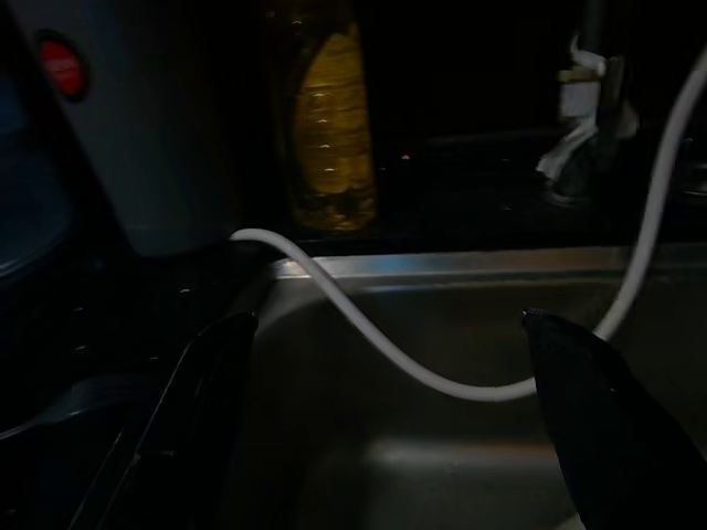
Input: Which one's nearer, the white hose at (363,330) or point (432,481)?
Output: the white hose at (363,330)
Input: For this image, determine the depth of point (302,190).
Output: approximately 423 millimetres
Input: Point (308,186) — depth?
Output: approximately 419 millimetres
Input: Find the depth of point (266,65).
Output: approximately 374 millimetres
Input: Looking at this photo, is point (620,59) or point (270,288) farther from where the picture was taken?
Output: point (270,288)
